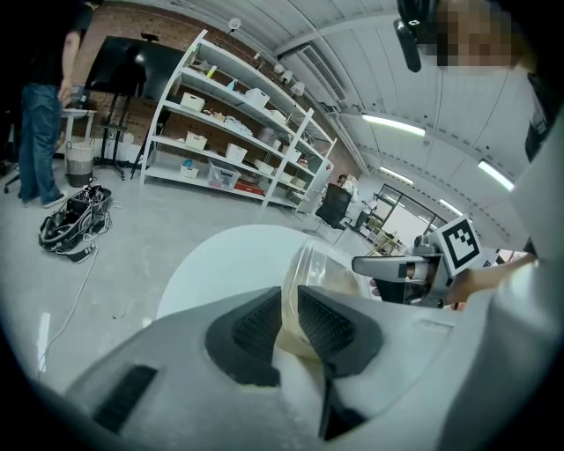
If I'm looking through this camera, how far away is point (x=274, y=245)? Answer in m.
0.30 m
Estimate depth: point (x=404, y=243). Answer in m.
4.16 m
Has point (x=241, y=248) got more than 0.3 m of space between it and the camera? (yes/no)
No
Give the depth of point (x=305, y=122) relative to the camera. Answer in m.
1.96 m
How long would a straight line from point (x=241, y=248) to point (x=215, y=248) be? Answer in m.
0.05 m
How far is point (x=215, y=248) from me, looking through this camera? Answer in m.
0.20 m
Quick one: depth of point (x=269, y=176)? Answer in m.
2.21 m
